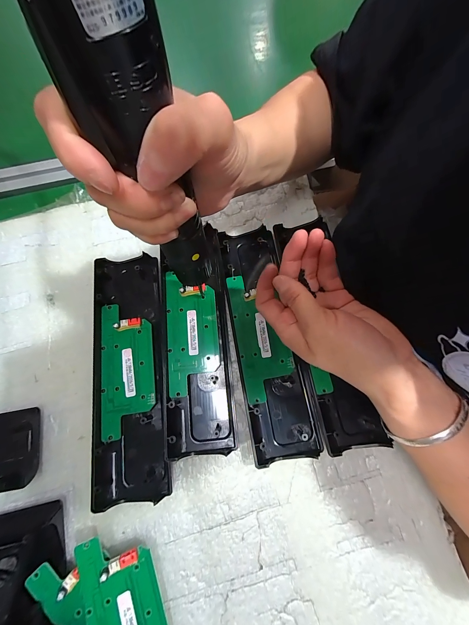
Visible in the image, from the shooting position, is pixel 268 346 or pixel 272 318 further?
pixel 268 346

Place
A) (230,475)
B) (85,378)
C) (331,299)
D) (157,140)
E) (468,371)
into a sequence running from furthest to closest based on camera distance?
1. (85,378)
2. (230,475)
3. (331,299)
4. (468,371)
5. (157,140)

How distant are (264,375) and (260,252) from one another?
145 millimetres

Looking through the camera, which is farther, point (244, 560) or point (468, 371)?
point (244, 560)

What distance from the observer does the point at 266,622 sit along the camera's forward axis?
0.210 m

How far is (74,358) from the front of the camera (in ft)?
0.894

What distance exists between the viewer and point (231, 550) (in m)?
0.222

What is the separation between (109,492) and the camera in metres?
0.231

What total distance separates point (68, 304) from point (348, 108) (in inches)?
13.76

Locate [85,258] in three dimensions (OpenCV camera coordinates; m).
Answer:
(-0.183, -0.066, 0.302)

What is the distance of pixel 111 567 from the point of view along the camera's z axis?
202 millimetres

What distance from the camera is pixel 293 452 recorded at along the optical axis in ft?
0.788

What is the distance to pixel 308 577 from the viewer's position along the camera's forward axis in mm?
218

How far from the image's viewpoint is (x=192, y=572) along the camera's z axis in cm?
22.1

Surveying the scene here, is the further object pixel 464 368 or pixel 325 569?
pixel 325 569

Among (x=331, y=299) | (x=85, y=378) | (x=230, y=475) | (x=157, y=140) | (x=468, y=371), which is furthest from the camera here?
(x=85, y=378)

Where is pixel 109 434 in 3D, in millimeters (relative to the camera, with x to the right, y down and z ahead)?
(-123, 121, 243)

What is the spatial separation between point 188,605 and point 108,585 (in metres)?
0.072

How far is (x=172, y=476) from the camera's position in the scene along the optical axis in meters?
0.242

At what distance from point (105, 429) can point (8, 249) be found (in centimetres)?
25.5

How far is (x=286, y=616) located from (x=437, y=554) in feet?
0.477

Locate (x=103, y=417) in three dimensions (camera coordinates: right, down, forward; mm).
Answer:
(-131, 105, 247)

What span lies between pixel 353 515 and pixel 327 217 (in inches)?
37.72
